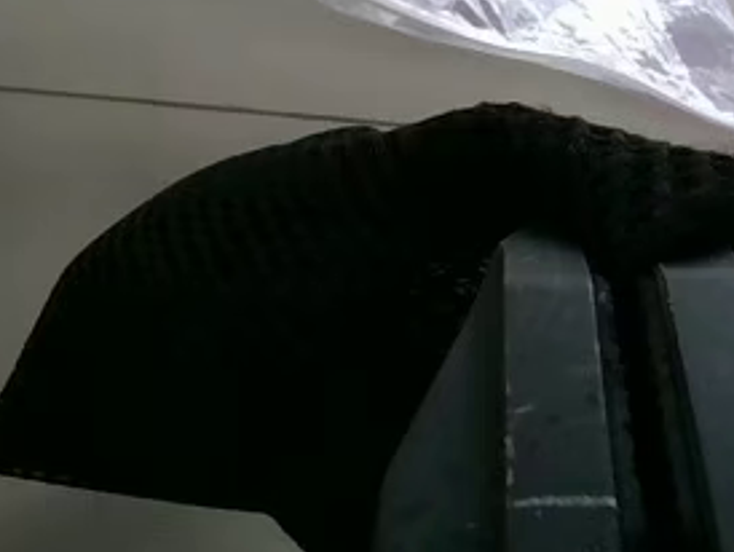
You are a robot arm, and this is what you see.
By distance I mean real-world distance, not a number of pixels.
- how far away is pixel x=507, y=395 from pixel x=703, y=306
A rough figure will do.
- Just about 16mm.
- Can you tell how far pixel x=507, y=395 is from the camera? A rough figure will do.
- Around 68mm.
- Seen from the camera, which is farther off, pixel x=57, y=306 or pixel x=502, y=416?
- Pixel x=57, y=306, it's more distant.
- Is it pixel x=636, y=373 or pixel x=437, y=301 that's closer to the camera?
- Pixel x=636, y=373 is closer to the camera.
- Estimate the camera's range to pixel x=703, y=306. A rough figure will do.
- The depth is 72mm.
